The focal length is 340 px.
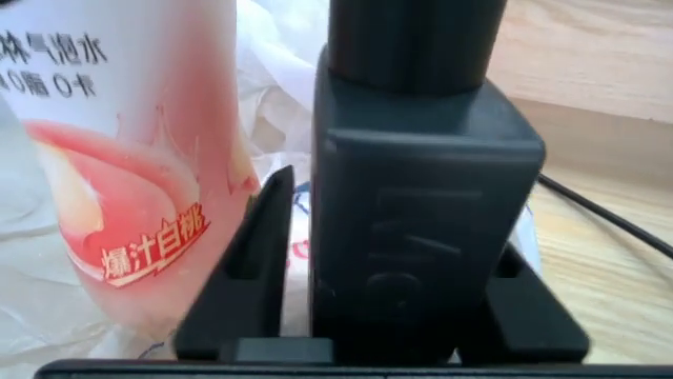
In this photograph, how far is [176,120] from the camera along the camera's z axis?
78 millimetres

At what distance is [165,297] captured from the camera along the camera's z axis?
0.102 meters

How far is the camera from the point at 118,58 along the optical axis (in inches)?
2.55

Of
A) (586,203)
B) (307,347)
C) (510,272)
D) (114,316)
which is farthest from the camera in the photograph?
(586,203)

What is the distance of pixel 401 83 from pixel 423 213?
2.2 centimetres

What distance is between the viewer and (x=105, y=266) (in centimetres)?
9.3

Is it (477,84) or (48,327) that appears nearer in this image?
(477,84)

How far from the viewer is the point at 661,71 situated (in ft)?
0.961

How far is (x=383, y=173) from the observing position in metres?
0.051

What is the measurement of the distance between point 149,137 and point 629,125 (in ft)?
1.237

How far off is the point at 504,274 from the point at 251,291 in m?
0.061

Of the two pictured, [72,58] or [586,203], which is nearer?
[72,58]

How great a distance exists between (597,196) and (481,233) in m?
0.210

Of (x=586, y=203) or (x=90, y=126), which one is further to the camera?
(x=586, y=203)

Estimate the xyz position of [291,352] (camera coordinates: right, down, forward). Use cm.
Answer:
(-0.7, 2.8, 6.0)

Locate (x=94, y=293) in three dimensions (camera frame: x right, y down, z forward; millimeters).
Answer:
(-72, 31, 103)

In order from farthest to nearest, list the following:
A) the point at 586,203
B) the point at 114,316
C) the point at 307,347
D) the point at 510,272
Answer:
the point at 586,203
the point at 114,316
the point at 510,272
the point at 307,347

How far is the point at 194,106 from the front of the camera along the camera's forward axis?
8.0cm

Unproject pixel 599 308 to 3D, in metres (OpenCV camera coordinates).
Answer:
(0.113, 0.050, 0.145)

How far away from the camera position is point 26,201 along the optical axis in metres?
0.163

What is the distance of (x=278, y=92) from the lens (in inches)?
8.37

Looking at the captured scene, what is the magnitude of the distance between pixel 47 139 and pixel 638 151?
0.352 m
